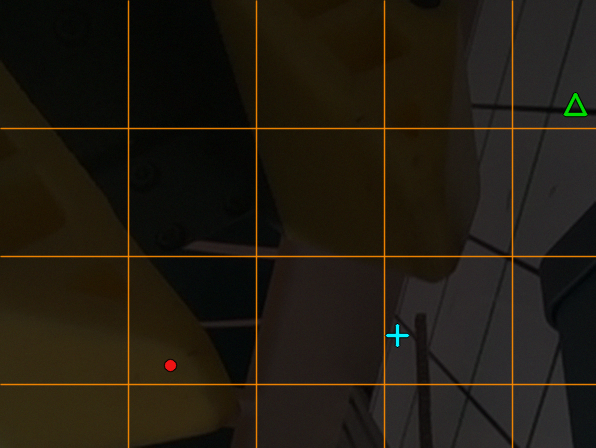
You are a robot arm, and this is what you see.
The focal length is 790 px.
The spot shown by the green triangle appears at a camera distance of 47.2 centimetres.
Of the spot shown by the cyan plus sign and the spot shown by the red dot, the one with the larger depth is the spot shown by the cyan plus sign.
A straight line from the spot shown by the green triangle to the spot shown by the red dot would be 43.8 centimetres long.
